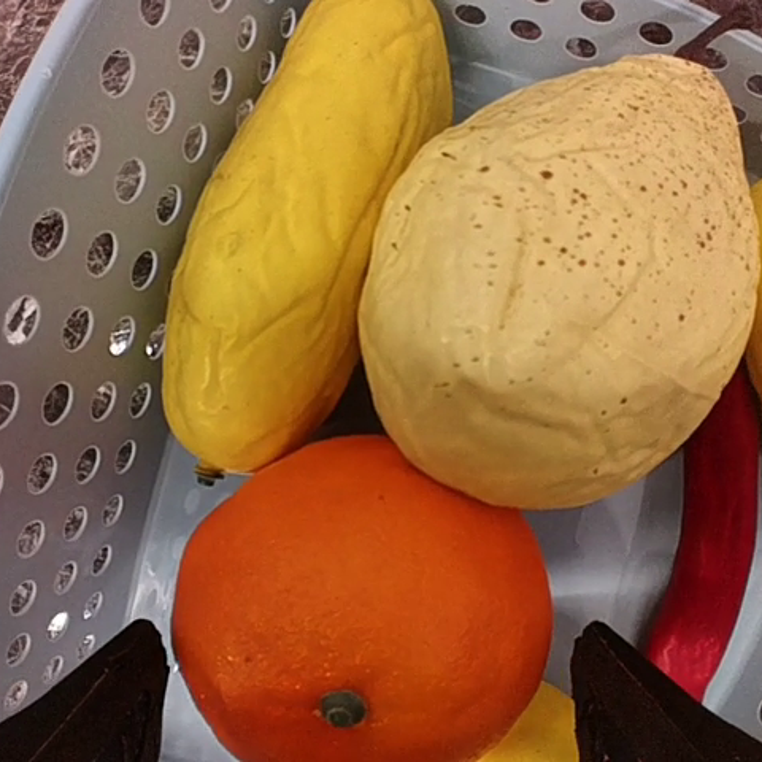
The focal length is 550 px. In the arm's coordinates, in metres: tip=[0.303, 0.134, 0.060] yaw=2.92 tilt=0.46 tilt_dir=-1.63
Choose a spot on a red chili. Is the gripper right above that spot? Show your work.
Red chili: pixel (691, 631)
Where the gripper would land: (370, 658)
Gap right in the image ~ 0.081 m
Gap up in the image ~ -0.013 m (measured parallel to the ground, though from here the point appears above the landing spot)
Image right, in the arm's axes = (cos(yaw), sin(yaw)) = (cos(2.92), sin(2.92)) = (-0.976, 0.220)
Image up, in the arm's axes = (-sin(yaw), cos(yaw)) = (-0.220, -0.976)
Move = gap right * image right + gap up * image up = 0.081 * (-0.976, 0.220) + (-0.013) * (-0.220, -0.976) = (-0.076, 0.031) m
Goal = tip + move = (0.303, 0.134) + (-0.076, 0.031) = (0.227, 0.165) m
Distance to move = sqrt((-0.076)**2 + 0.031**2) = 0.082 m
Lined up (within 0.02 m)? 0.082 >= 0.02, so no
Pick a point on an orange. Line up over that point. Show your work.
Orange: pixel (362, 618)
Where the gripper would land: (370, 658)
Gap right in the image ~ 0.000 m
Gap up in the image ~ 0.017 m
Image right, in the arm's axes = (cos(yaw), sin(yaw)) = (cos(2.92), sin(2.92)) = (-0.976, 0.220)
Image up, in the arm's axes = (-sin(yaw), cos(yaw)) = (-0.220, -0.976)
Move = gap right * image right + gap up * image up = 0.000 * (-0.976, 0.220) + 0.017 * (-0.220, -0.976) = (-0.004, -0.017) m
Goal = tip + move = (0.303, 0.134) + (-0.004, -0.017) = (0.299, 0.117) m
Distance to move = sqrt((-0.004)**2 + (-0.017)**2) = 0.017 m
Lined up already (within 0.02 m)? 0.017 < 0.02, so yes
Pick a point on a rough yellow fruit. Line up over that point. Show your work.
Rough yellow fruit: pixel (561, 292)
Where the gripper would land: (370, 658)
Gap right in the image ~ 0.027 m
Gap up in the image ~ 0.063 m
Image right, in the arm's axes = (cos(yaw), sin(yaw)) = (cos(2.92), sin(2.92)) = (-0.976, 0.220)
Image up, in the arm's axes = (-sin(yaw), cos(yaw)) = (-0.220, -0.976)
Move = gap right * image right + gap up * image up = 0.027 * (-0.976, 0.220) + 0.063 * (-0.220, -0.976) = (-0.040, -0.056) m
Goal = tip + move = (0.303, 0.134) + (-0.040, -0.056) = (0.263, 0.078) m
Distance to move = sqrt((-0.040)**2 + (-0.056)**2) = 0.069 m
Lined up already (within 0.02 m)? 0.069 >= 0.02, so no
